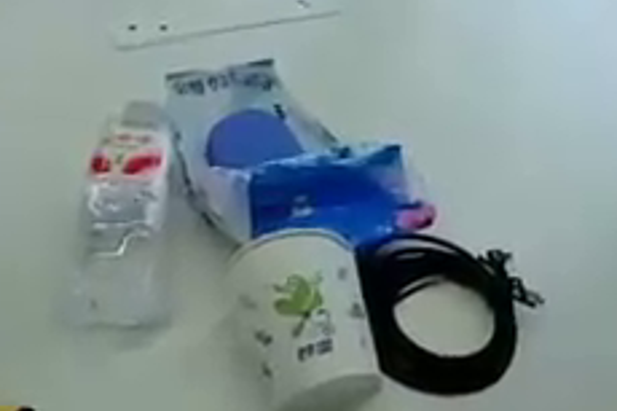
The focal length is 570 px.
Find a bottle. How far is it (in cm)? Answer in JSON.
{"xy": [122, 275], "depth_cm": 28.1}
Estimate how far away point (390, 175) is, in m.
0.389
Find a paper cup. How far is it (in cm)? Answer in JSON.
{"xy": [301, 318], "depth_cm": 25.6}
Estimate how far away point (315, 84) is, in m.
0.541
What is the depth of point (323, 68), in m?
0.572
